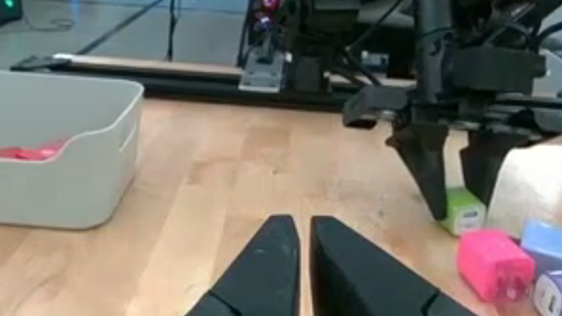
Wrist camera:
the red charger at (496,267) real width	5.2cm
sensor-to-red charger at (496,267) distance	41.8cm
